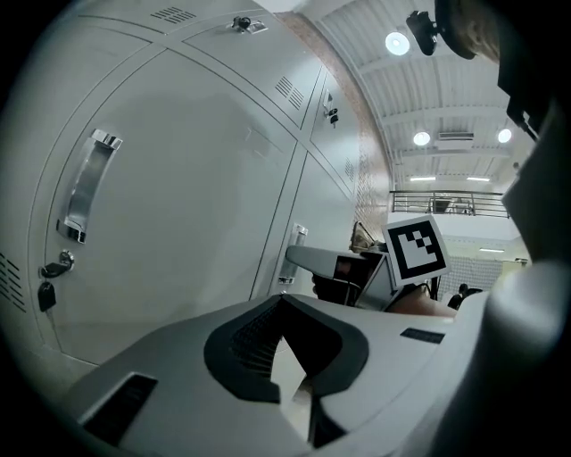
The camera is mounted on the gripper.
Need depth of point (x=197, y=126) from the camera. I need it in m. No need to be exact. about 0.11 metres
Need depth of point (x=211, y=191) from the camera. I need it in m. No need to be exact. about 0.14 metres
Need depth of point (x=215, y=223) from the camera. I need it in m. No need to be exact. about 0.14 metres
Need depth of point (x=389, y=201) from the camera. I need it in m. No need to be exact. about 3.86 metres
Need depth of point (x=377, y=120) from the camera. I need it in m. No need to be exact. about 3.00 metres
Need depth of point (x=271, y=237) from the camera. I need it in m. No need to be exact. about 0.20 metres
